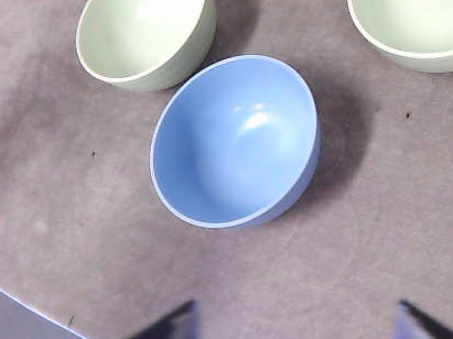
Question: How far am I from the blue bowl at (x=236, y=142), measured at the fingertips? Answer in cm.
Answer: Estimated at 30.6 centimeters.

